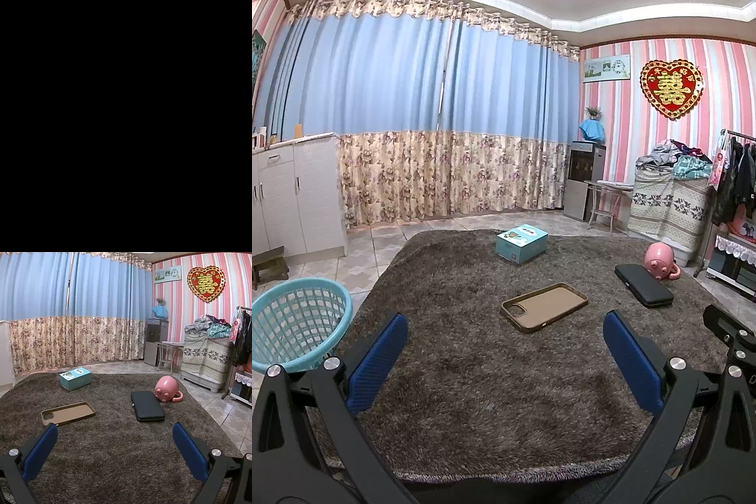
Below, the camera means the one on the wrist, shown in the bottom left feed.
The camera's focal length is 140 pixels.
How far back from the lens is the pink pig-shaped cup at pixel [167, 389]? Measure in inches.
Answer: About 17.7 in from the camera.
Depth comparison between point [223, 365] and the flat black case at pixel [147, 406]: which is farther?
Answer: Probably point [223, 365].
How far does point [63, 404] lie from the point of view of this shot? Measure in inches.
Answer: Maybe 15.8 in.
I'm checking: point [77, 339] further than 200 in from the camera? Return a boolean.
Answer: False
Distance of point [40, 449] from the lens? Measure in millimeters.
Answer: Point [40, 449] sits about 69 mm away.
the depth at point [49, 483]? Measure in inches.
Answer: Its depth is about 6.1 in.
